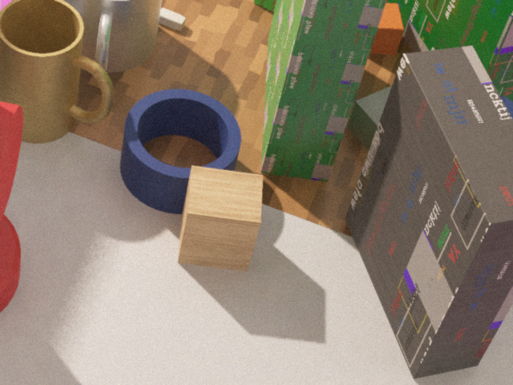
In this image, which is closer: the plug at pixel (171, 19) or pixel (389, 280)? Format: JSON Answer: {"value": "pixel (389, 280)"}
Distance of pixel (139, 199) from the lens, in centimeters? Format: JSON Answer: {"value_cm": 109.5}
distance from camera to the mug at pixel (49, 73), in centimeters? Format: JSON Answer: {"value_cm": 105.3}
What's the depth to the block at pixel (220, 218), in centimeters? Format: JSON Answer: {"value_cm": 101.7}
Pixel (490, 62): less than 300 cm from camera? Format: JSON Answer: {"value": true}
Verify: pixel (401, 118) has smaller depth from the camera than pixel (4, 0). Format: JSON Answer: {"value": true}
